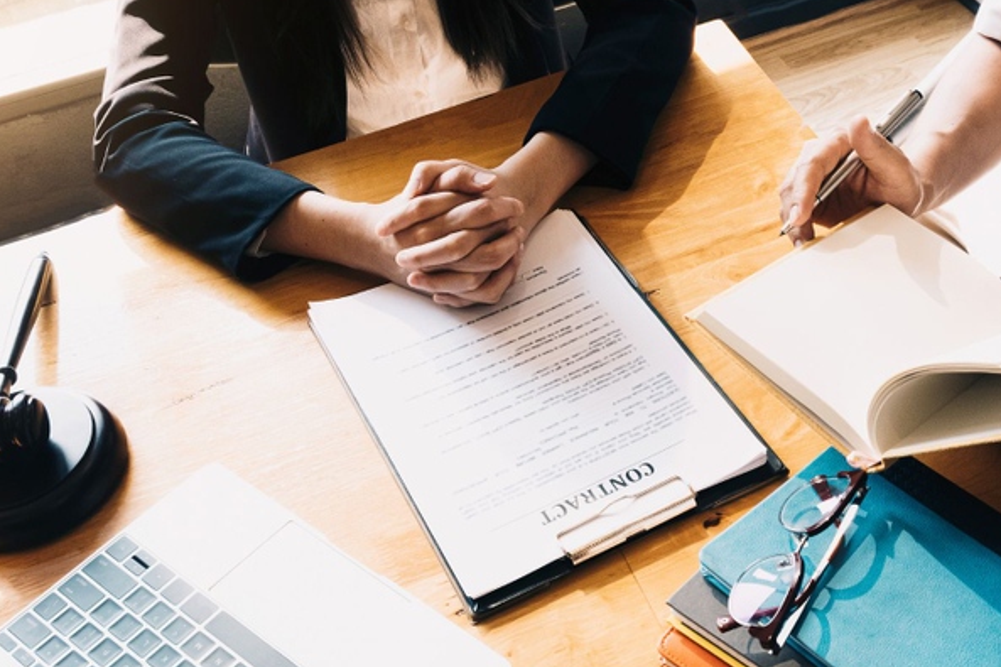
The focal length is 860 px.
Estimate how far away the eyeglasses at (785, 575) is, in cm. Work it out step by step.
Edge pixels: (863, 469), (759, 644)
Real size: about 13.6 cm
Size in pixels = sqrt((863 - 759)^2 + (644 - 469)^2) = 204 px
Distance from the camera = focal length * real size / size in pixels = 860 * 13.6 / 204 = 57.3 cm
